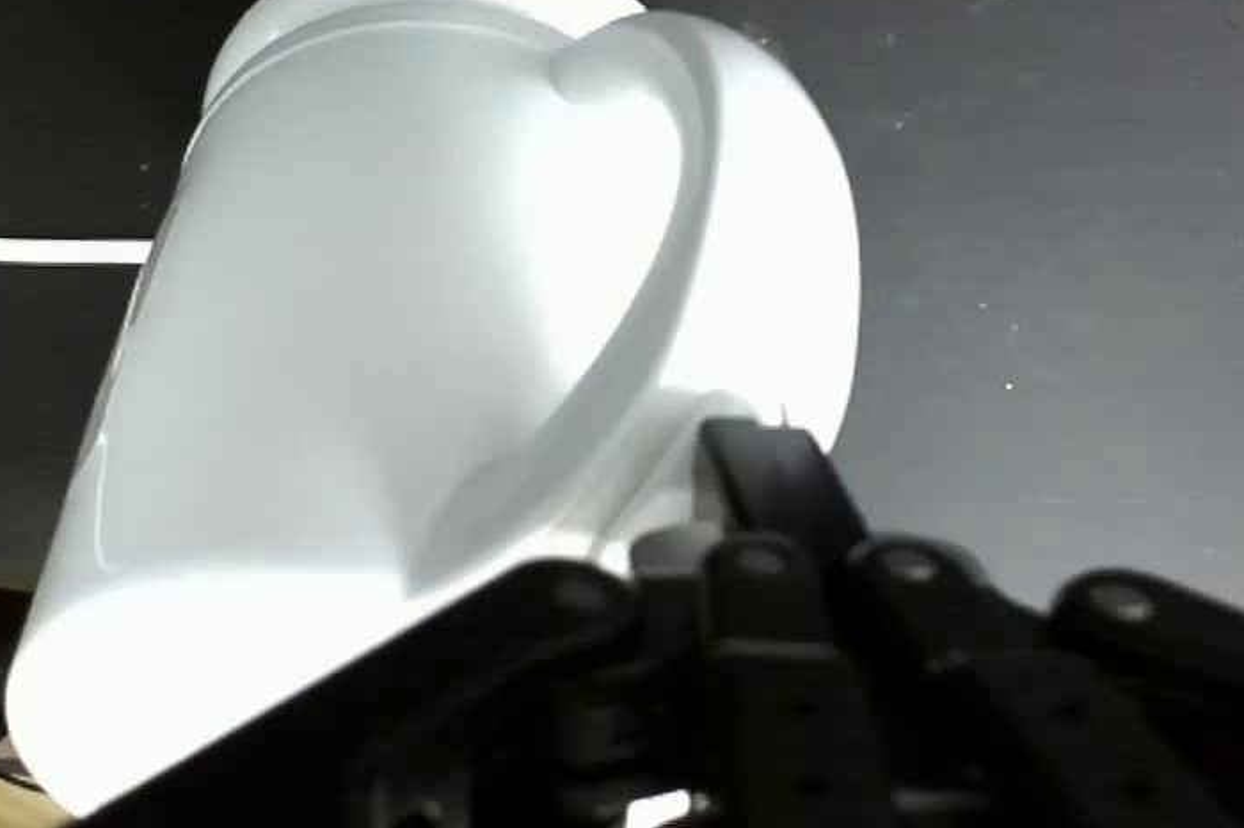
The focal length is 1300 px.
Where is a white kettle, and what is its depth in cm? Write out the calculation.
Location: (324, 326)
Edge pixels: (85, 441), (810, 101)
Span in pixels = √((810 - 85)² + (441 - 101)²) = 801 px
Physical span ≈ 13.5 cm
Depth = focal length · physical span / span in pixels = 1300 · 13.5 / 801 = 21.9 cm
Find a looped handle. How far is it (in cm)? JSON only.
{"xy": [782, 210], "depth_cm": 19.5}
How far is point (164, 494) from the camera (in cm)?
20.3
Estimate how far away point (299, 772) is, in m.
0.096
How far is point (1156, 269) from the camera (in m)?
0.360
